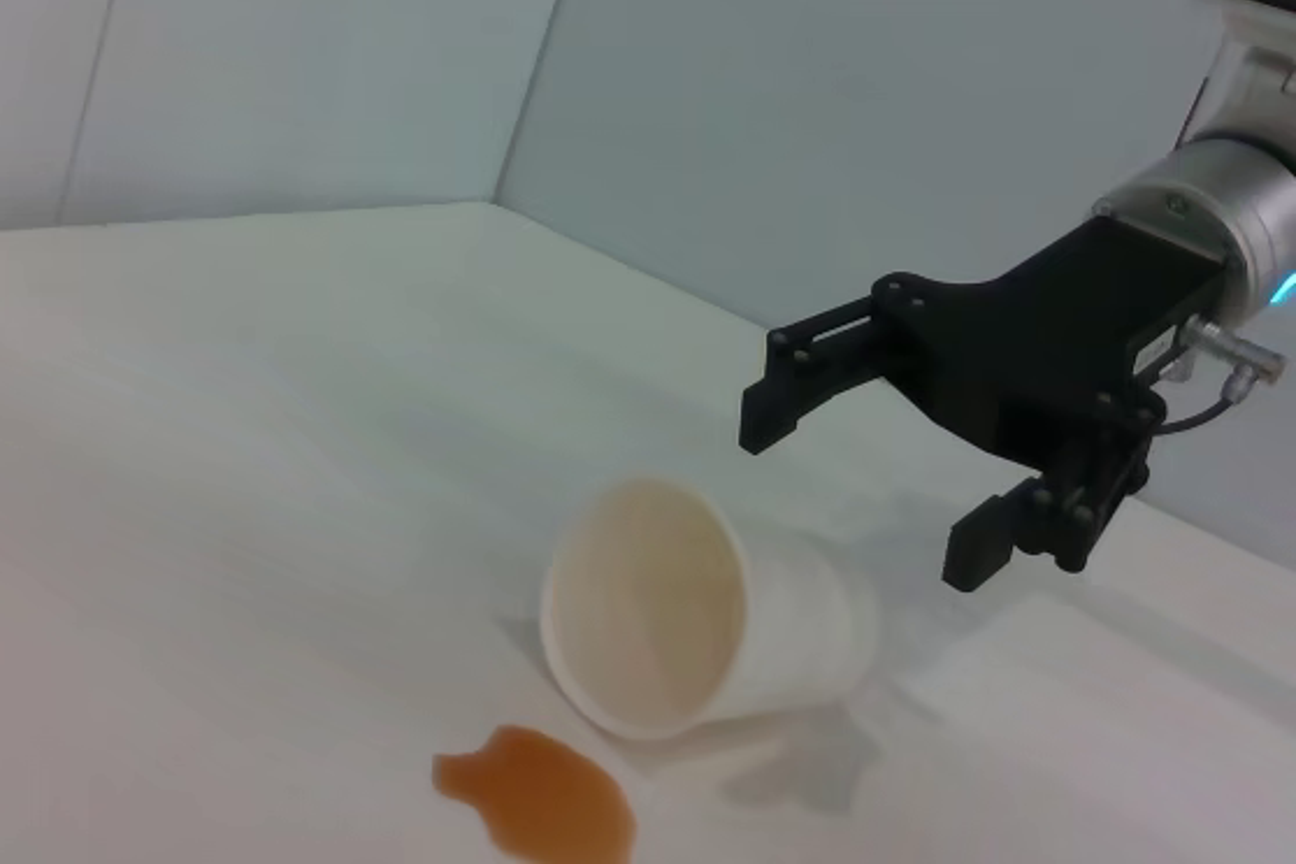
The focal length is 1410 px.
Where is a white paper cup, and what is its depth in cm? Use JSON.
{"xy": [704, 609], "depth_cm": 40.1}
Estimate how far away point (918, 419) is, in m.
0.848
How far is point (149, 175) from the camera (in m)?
0.683
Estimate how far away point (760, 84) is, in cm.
90.1
